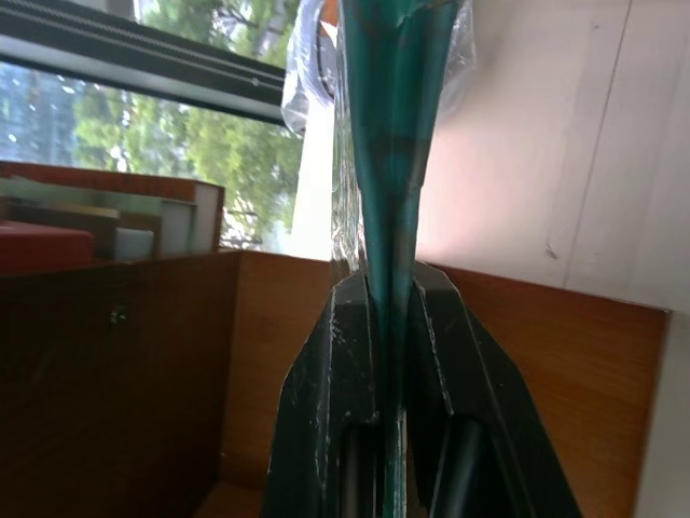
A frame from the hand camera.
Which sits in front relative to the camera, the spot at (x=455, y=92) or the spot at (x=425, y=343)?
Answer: spot at (x=425, y=343)
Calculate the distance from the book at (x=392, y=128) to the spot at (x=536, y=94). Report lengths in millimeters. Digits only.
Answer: 290
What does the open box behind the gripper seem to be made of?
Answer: It seems to be made of brown wood.
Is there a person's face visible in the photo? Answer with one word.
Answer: No
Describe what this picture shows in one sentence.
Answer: A black two-fingered gripper holds a glossy green item in front of an open wooden box, with a pale wall and a window with trees outside behind it.
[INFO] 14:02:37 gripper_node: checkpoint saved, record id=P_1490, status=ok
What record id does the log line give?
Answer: P_1490
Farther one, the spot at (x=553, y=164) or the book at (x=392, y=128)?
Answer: spot at (x=553, y=164)
